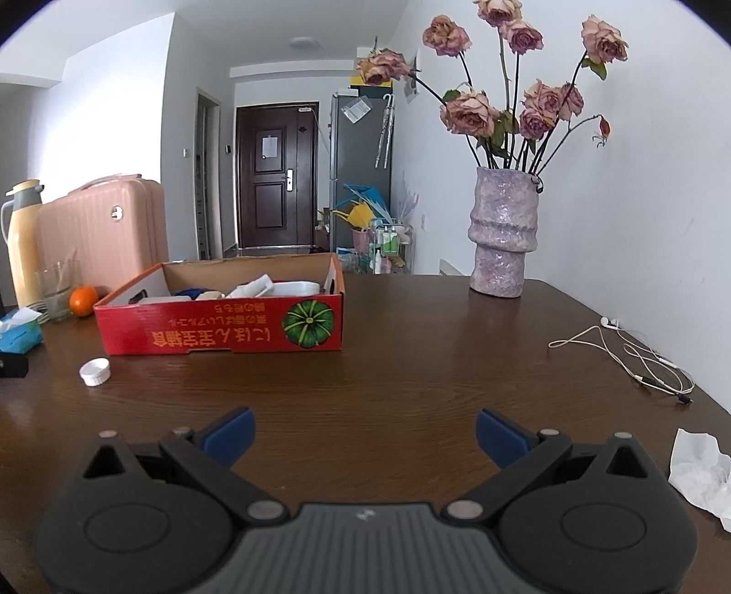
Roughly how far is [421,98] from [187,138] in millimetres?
2390

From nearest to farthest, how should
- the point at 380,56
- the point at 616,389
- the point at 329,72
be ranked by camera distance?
1. the point at 616,389
2. the point at 380,56
3. the point at 329,72

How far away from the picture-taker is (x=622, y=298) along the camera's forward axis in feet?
1.684

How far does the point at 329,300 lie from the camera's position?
38.1 cm

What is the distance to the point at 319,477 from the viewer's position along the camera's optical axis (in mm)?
233

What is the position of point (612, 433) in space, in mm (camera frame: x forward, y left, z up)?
(263, -246, -103)

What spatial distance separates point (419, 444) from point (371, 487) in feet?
0.201

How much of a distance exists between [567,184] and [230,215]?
461.7 centimetres

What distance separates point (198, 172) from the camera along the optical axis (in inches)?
127.80

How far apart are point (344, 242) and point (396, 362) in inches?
116.38

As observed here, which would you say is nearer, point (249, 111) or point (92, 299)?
point (92, 299)

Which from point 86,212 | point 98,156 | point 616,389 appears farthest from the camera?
point 98,156

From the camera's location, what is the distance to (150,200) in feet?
1.796

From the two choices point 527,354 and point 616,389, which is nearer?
point 616,389

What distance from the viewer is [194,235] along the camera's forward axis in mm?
3262

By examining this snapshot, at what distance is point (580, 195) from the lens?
60.1 centimetres

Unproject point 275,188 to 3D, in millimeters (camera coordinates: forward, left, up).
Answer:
(4505, 1330, 2060)

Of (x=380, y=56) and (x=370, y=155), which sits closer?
(x=380, y=56)

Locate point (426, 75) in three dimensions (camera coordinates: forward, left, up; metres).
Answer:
(1.630, -0.368, 1.564)

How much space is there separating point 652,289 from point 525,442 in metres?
0.571

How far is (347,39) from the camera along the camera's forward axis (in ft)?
9.274

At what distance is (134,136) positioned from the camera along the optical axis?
2.059m

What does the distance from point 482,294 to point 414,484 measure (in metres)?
0.490
